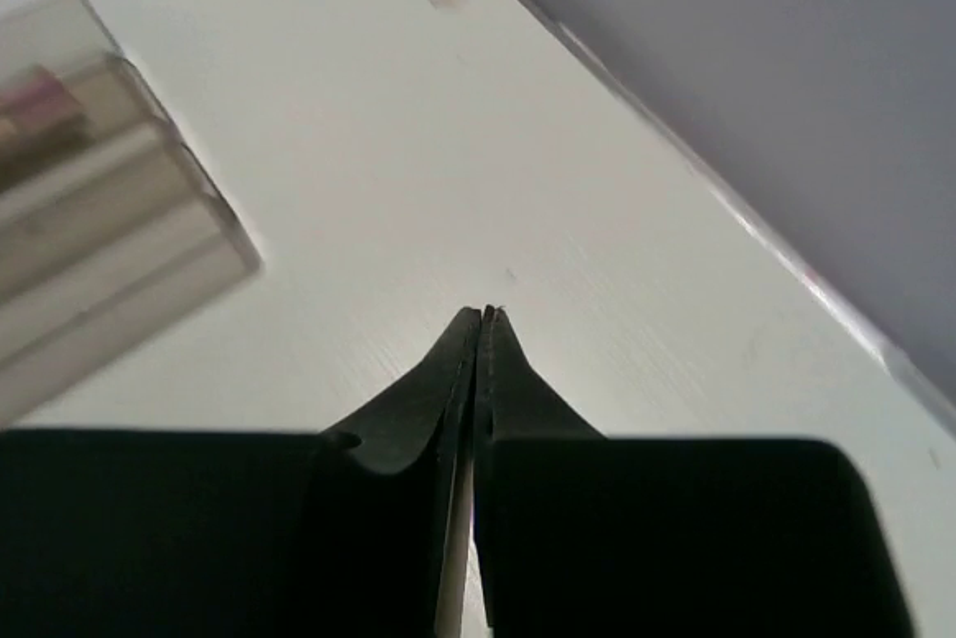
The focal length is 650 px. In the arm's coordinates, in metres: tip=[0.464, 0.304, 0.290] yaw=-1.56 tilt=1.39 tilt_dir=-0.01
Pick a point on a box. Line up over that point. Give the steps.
Box: at (99, 235)
Going straight down, the gripper lands at: (457, 494)
Offset right in the picture ~ -0.251 m
Offset up in the picture ~ 0.159 m
Picture right, in the arm's axes = (cos(yaw), sin(yaw)) = (cos(-1.56), sin(-1.56)) = (0.011, -1.000)
Picture up, in the arm's axes = (-sin(yaw), cos(yaw)) = (1.000, 0.011)
Move = offset right * picture right + offset up * picture up = -0.251 * (0.011, -1.000) + 0.159 * (1.000, 0.011) = (0.156, 0.253) m
Goal = tip + move = (0.464, 0.304) + (0.156, 0.253) = (0.620, 0.557) m
Distance to move = sqrt(0.156**2 + 0.253**2) = 0.297 m
Already lined up (within 0.02 m)? 0.297 >= 0.02, so no
